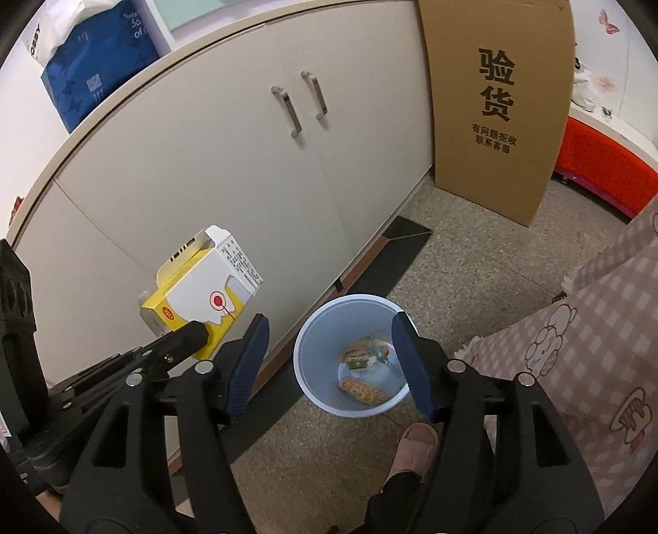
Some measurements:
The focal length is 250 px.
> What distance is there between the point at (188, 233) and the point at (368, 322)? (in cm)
44 centimeters
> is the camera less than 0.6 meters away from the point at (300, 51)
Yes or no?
Yes
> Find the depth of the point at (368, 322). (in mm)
588 millimeters
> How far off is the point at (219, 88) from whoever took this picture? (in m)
0.28 meters
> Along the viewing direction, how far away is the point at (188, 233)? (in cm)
36 centimeters
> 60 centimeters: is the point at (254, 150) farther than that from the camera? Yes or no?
No
